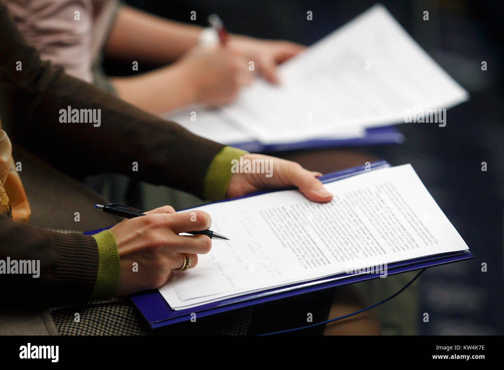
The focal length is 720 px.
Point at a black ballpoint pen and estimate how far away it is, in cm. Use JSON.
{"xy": [138, 212], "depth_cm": 68.7}
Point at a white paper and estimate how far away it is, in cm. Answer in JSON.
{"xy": [316, 235], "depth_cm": 68.5}
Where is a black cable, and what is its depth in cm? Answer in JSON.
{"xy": [348, 315], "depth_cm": 67.2}
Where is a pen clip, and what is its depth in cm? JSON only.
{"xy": [125, 207], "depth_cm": 69.2}
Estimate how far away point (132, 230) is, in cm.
65.8
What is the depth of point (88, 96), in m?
0.79
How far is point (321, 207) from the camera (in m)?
0.72
